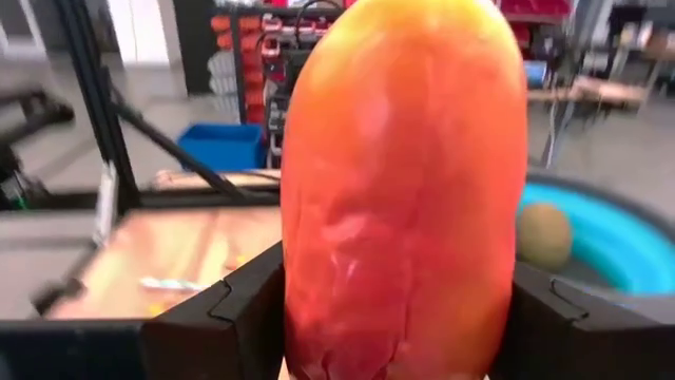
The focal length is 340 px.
whether the point at (x=25, y=59) is farther from the viewer than the point at (x=512, y=269) Yes.
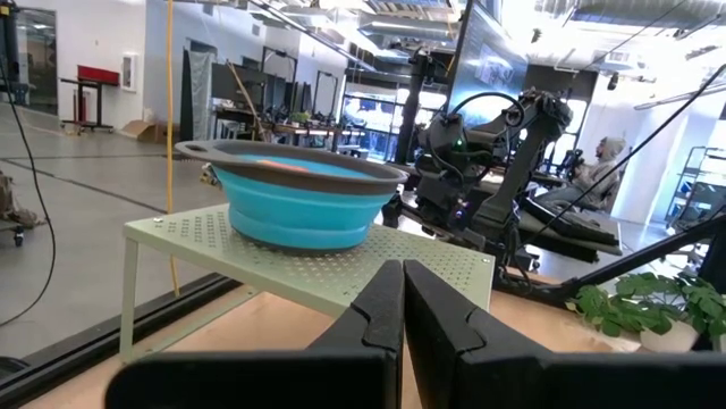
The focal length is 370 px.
whether the point at (x=296, y=224) is farther from the viewer than the point at (x=458, y=85) No.
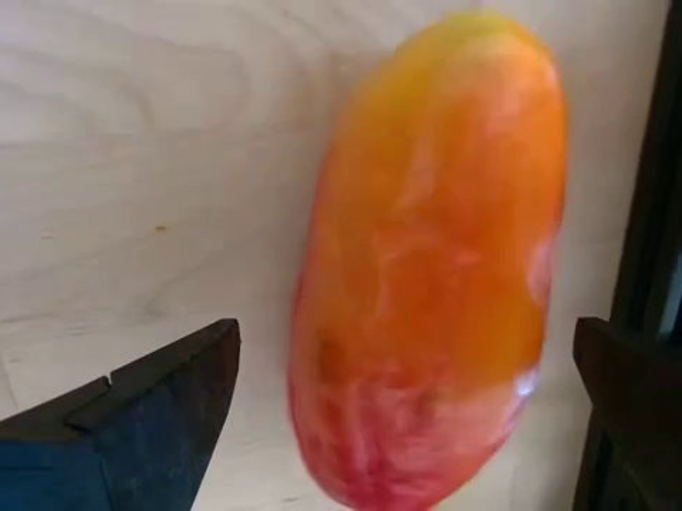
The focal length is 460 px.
whether the point at (x=270, y=443) is farther from the viewer than the point at (x=347, y=351) Yes.
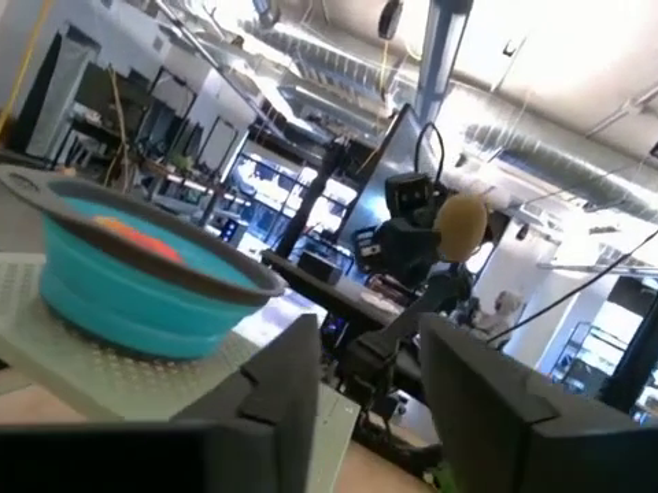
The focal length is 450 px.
whether the point at (x=390, y=170) is farther from the viewer than the point at (x=132, y=301) Yes.
